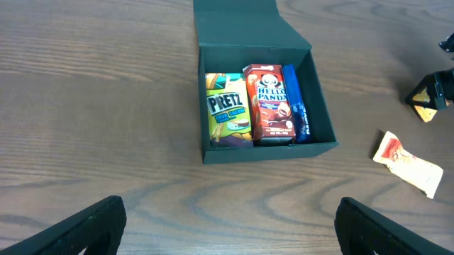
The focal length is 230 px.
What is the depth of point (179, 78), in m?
0.437
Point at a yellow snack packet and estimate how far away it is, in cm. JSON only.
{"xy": [418, 172], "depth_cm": 41.5}
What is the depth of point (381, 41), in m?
0.562
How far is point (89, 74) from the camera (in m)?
0.413
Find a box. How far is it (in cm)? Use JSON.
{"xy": [246, 35], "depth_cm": 41.9}
